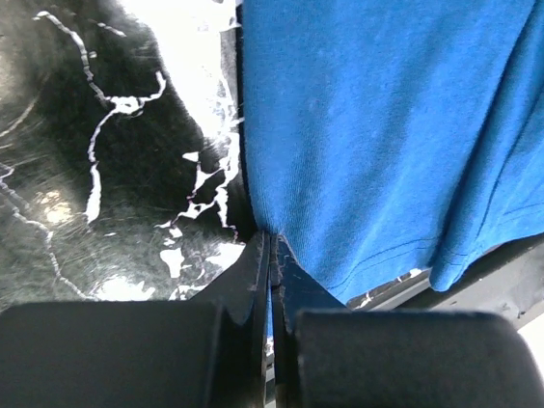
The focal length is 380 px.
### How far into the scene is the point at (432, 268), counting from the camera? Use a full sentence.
The camera is separated from the point at (432, 268) by 21.2cm.

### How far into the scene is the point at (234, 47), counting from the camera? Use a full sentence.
The camera is separated from the point at (234, 47) by 10.8cm.

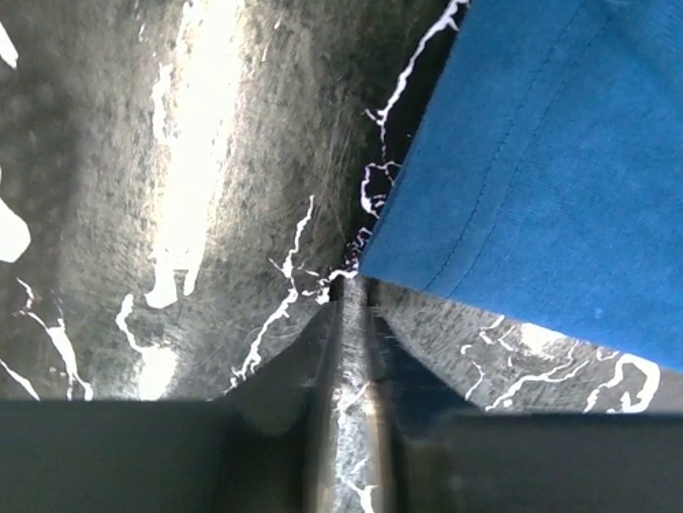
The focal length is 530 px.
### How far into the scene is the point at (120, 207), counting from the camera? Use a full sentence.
The camera is separated from the point at (120, 207) by 13.9cm.

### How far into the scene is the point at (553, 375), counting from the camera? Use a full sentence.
The camera is separated from the point at (553, 375) by 16.2cm.

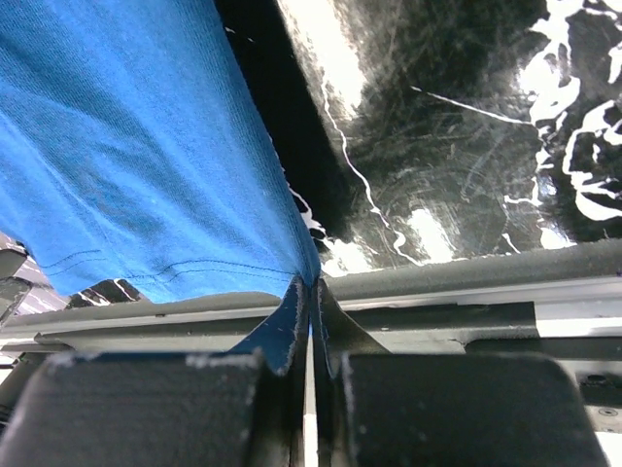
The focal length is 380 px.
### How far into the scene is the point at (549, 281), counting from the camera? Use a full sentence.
The camera is separated from the point at (549, 281) by 16.0cm.

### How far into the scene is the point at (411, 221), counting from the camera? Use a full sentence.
The camera is separated from the point at (411, 221) by 13.5cm.

